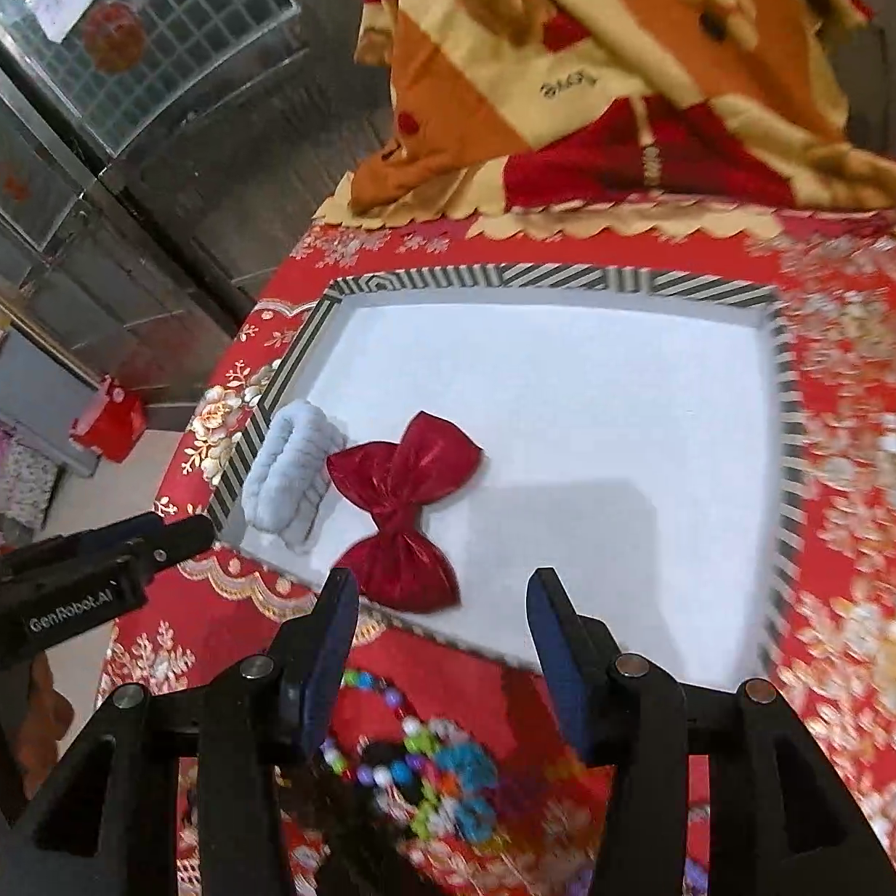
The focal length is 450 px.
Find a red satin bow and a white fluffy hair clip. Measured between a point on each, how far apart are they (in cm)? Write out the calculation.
Red satin bow: at (406, 508), depth ~ 23.9 cm
White fluffy hair clip: at (290, 486), depth ~ 25.3 cm
Difference across the image ~ 7.0 cm
Depth difference = 25.3 - 23.9 = 1.4 cm
Straight-line distance = sqrt(difference across the image**2 + depth difference**2) = sqrt(7.0**2 + 1.4**2) = 7.1 cm
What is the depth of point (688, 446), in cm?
21.2
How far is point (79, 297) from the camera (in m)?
1.26
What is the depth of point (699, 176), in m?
0.28
